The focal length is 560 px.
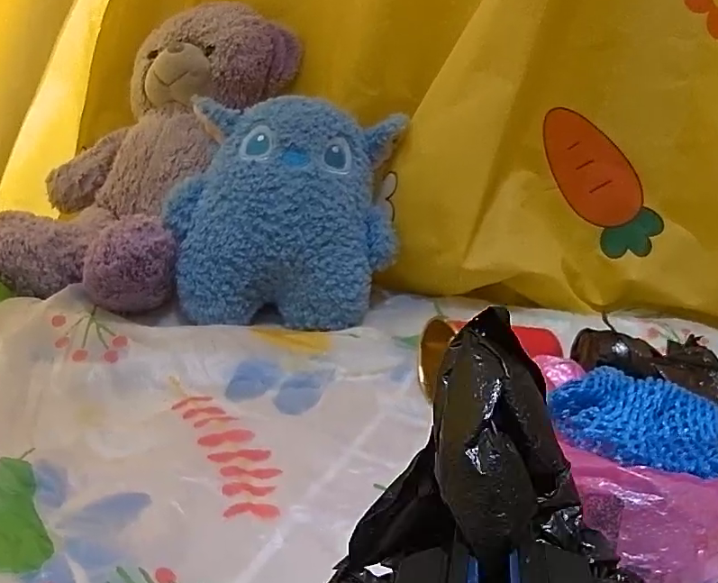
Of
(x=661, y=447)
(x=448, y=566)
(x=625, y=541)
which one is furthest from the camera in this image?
(x=661, y=447)

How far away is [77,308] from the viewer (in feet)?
1.316

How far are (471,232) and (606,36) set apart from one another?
0.780 feet

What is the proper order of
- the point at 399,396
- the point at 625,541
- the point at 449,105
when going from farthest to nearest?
the point at 449,105
the point at 399,396
the point at 625,541

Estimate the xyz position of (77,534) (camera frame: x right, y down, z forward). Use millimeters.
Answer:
(-140, 104, 217)

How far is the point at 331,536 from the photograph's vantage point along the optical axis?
239mm

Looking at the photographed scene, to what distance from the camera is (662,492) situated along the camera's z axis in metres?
0.134

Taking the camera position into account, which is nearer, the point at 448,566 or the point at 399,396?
the point at 448,566

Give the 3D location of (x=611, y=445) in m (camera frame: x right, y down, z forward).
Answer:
(0.088, 0.054, 0.173)

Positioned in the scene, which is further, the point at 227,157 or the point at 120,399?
the point at 227,157

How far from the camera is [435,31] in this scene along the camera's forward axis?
478 millimetres

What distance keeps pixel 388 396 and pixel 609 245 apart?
296 mm

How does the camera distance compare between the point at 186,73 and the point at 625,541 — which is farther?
the point at 186,73

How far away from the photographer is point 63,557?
20.3cm

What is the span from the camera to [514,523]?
0.087 m

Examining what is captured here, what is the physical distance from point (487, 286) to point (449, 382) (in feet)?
1.327

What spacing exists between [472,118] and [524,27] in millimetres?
86

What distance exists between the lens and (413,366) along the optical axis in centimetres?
39.7

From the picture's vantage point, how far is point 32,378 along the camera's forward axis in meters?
0.318

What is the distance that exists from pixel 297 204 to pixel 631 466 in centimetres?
33.0

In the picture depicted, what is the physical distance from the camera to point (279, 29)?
57.2cm

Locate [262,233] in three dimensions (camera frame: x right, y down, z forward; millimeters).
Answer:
(-77, -46, 428)

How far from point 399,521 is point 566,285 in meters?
0.426
